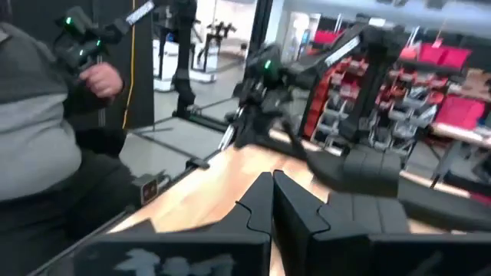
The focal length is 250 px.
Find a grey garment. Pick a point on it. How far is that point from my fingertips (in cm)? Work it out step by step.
Where the fingertips would meet: at (271, 181), depth ≈ 10.9 cm
Grey garment: at (40, 152), depth ≈ 60.2 cm
Forward = object depth - fingertip depth = 60.2 - 10.9 = 49.3 cm
Right of the fingertips ≈ -51.8 cm
Down from the fingertips ≈ 1.4 cm
Distance = √(forward² + right² + down²) = √(49.3² + (-51.8)² + 1.4²) = 71.5 cm
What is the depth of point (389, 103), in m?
1.786
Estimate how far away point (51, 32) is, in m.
1.645
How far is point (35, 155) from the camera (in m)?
0.593
